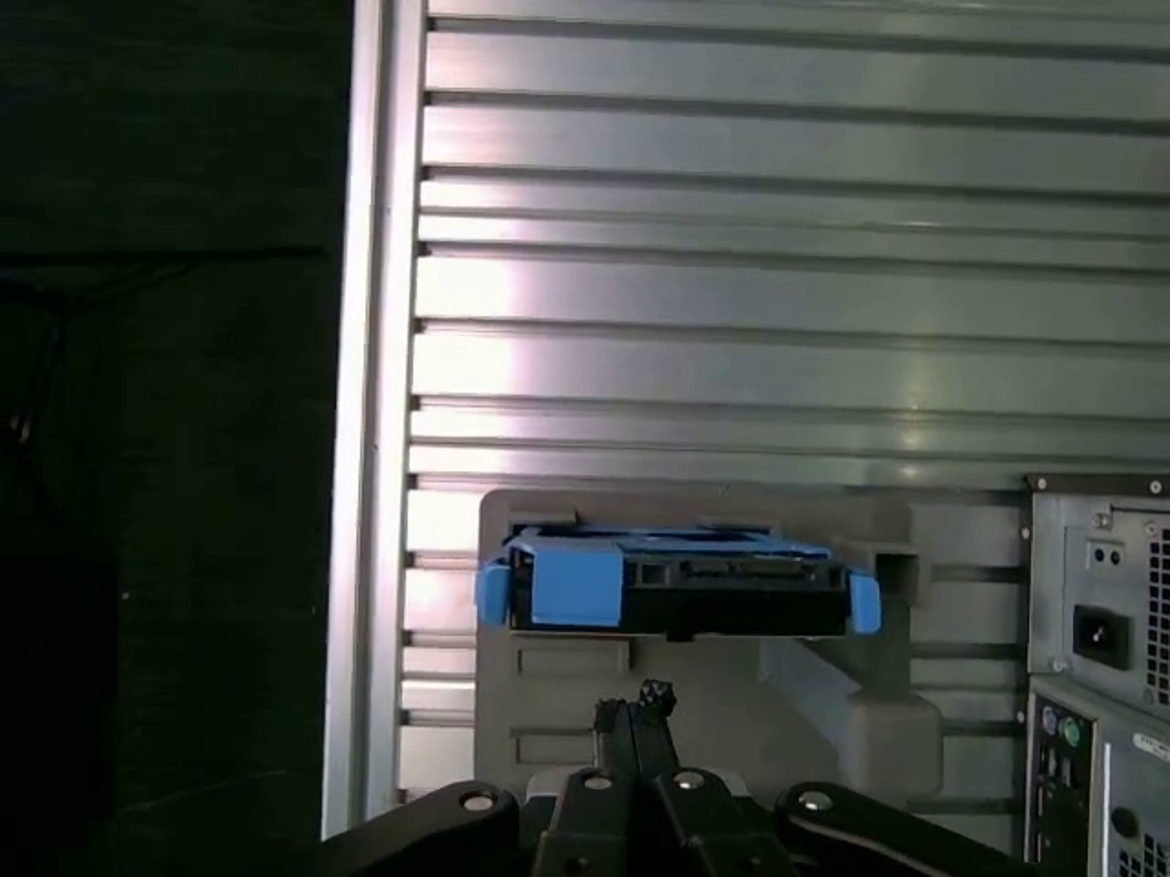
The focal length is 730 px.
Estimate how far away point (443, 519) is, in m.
0.36
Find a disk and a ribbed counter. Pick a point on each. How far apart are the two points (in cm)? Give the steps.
Disk: at (677, 585), depth ≈ 21.3 cm
Ribbed counter: at (768, 274), depth ≈ 37.0 cm
Difference across the image ≈ 14.5 cm
Depth difference = 37.0 − 21.3 = 15.7 cm
Distance = √(difference across the image² + depth difference²) = √(14.5² + 15.7²) = 21.4 cm
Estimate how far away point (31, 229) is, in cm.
114.0
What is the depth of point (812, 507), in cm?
36.4
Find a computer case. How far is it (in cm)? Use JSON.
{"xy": [1097, 678], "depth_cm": 32.9}
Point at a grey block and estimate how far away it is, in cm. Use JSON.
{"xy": [861, 707], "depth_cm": 22.4}
